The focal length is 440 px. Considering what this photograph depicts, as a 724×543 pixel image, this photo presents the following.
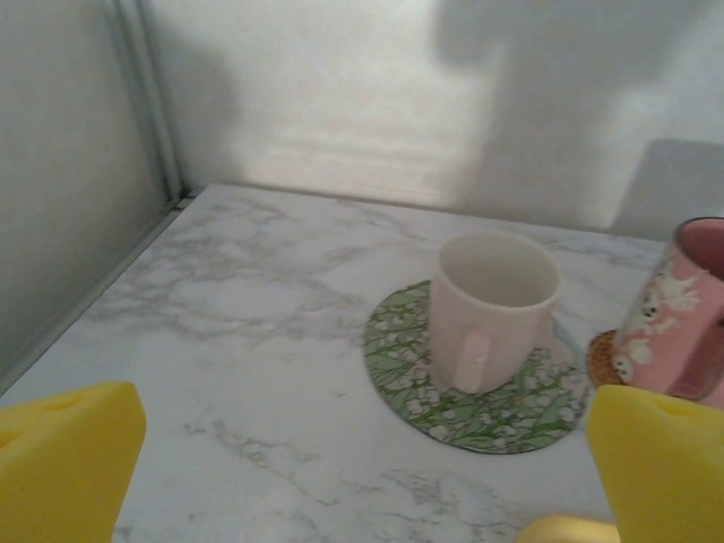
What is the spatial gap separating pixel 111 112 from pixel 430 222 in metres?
0.367

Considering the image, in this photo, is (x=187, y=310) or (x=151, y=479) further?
(x=187, y=310)

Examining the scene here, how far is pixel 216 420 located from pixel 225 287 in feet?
0.471

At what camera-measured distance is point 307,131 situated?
20.40 inches

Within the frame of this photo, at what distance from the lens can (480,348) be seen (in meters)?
0.249

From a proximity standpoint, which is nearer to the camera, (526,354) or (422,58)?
(526,354)

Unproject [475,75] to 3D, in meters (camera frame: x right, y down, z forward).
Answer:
(0.116, -0.195, 0.442)

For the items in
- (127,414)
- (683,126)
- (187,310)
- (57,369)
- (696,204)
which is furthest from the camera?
(696,204)

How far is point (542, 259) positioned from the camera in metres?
0.297

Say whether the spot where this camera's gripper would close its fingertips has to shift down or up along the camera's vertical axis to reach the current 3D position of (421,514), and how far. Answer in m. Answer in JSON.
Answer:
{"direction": "down", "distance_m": 0.118}

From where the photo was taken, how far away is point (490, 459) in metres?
0.293

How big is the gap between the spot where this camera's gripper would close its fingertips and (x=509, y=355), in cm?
21.7

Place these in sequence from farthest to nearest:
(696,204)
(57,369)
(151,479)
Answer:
1. (696,204)
2. (57,369)
3. (151,479)

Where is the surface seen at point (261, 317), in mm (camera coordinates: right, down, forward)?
(-87, 42, 390)

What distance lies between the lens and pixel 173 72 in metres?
0.506

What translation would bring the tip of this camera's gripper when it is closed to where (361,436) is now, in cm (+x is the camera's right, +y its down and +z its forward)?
(0.0, 8.5, 20.9)

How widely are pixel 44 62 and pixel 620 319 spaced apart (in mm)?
556

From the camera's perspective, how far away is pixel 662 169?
1.518 feet

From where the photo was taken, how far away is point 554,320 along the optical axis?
0.393 meters

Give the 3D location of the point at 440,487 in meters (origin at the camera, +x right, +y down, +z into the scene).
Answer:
(0.051, 0.137, 0.278)

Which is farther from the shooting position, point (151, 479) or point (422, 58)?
point (422, 58)

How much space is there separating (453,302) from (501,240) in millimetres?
74

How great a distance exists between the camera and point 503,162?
49.3cm

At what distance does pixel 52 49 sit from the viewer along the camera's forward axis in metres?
0.385

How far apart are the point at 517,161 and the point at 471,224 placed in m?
0.086

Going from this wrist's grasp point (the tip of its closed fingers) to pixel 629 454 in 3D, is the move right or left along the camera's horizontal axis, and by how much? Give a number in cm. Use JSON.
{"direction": "right", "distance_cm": 4.9}
